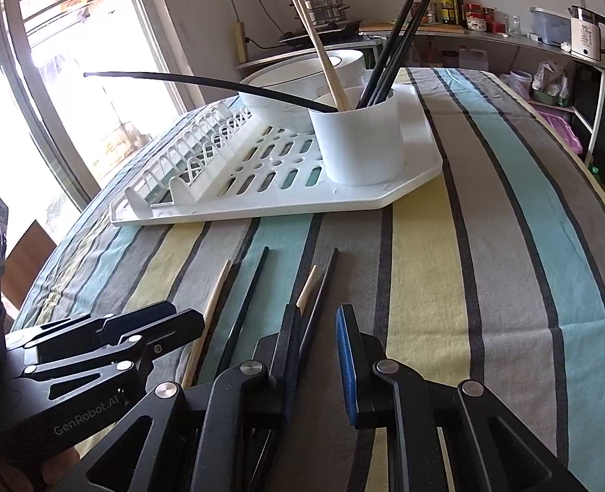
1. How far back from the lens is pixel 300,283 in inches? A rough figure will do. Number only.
7
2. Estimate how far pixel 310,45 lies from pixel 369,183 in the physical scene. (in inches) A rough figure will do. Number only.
46
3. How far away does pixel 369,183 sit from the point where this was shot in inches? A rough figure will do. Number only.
8
